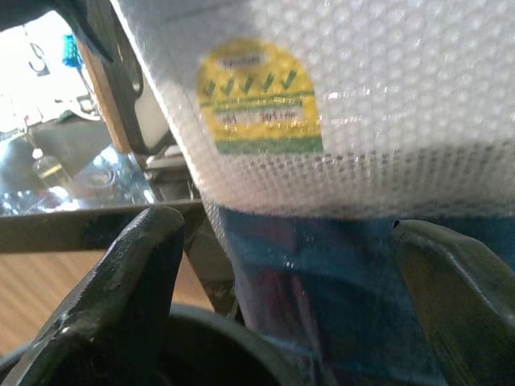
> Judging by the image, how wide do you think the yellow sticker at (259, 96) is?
About 79 millimeters across.
